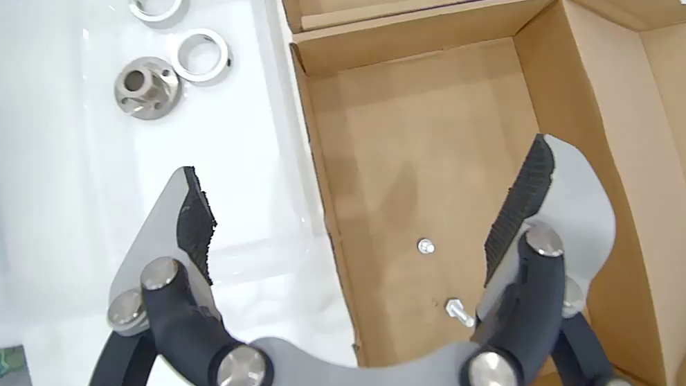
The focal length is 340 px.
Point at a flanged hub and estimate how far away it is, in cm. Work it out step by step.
Position in the image: (147, 87)
Opposite edges: (134, 116), (162, 59)
Size in pixels = √((162 − 134)² + (116 − 59)²) = 64 px
Physical size ≈ 5.5 cm
Depth = focal length × physical size / size in pixels = 340 × 5.5 / 64 = 29.2 cm
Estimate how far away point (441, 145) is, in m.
0.302
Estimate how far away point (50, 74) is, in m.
0.290
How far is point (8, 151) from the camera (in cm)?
28.1
